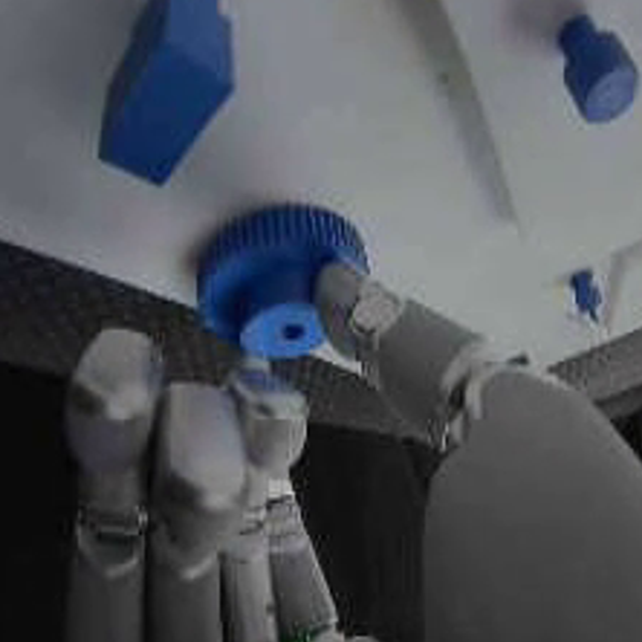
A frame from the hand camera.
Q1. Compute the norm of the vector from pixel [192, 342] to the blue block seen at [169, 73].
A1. Roughly 145 millimeters.

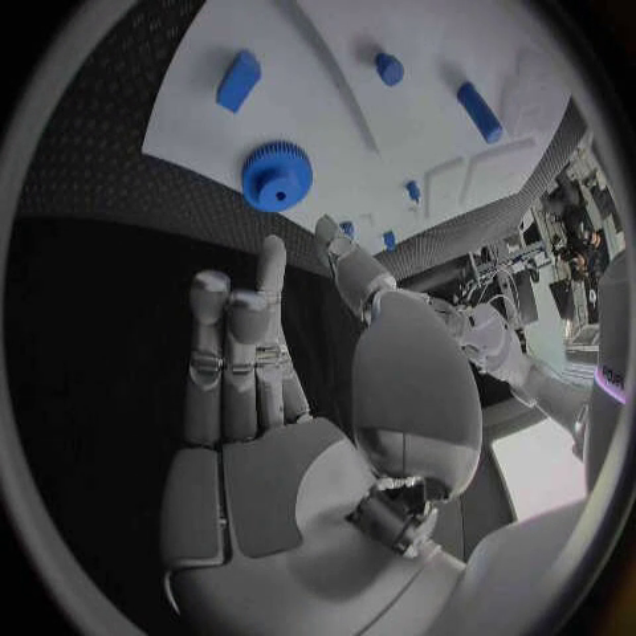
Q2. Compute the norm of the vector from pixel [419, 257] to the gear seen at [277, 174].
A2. Roughly 513 millimeters.

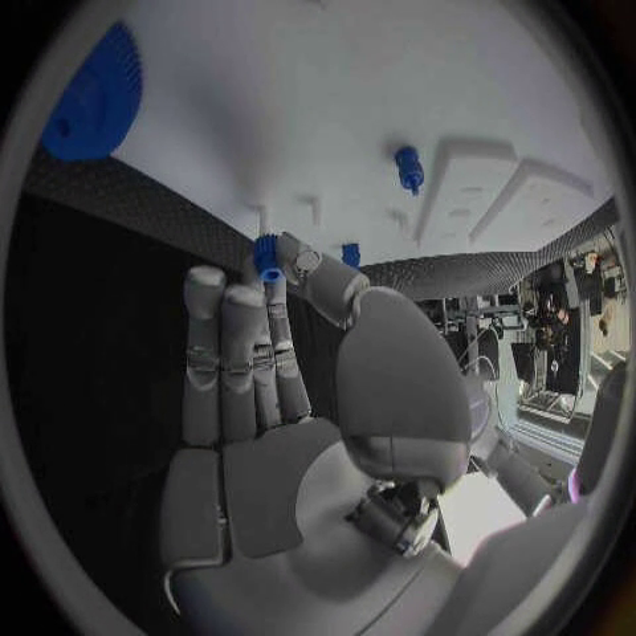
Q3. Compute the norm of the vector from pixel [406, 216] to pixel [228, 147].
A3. Roughly 142 millimeters.

